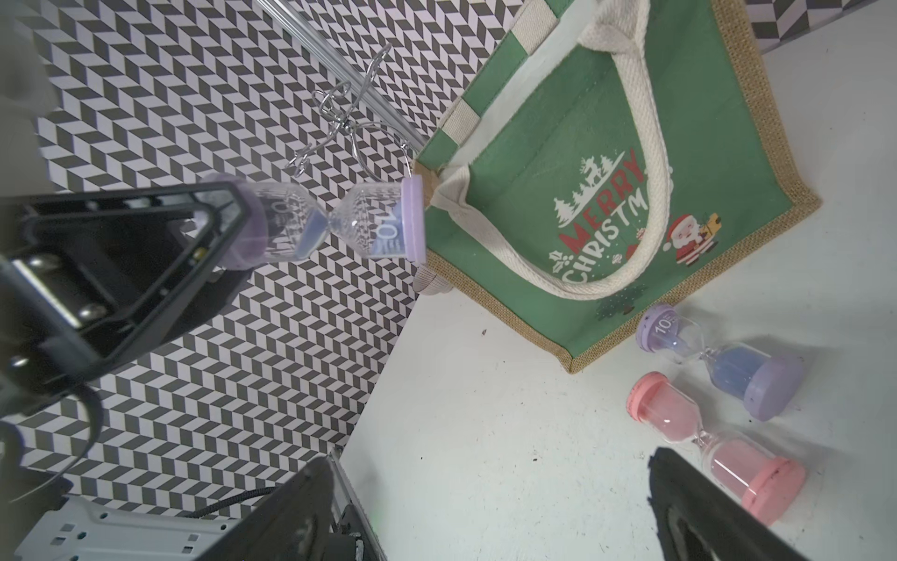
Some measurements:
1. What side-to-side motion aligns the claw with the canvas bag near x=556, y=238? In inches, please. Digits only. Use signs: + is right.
+2.4
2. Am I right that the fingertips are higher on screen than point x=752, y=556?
yes
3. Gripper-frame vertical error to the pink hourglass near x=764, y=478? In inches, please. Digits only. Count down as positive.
+3.2
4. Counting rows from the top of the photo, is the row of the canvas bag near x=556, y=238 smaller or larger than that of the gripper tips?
smaller
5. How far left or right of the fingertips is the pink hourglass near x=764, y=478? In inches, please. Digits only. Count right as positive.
+6.5
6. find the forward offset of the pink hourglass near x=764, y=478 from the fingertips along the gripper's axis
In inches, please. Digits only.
2.2
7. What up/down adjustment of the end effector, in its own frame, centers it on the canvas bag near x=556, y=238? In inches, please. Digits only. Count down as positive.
-0.6
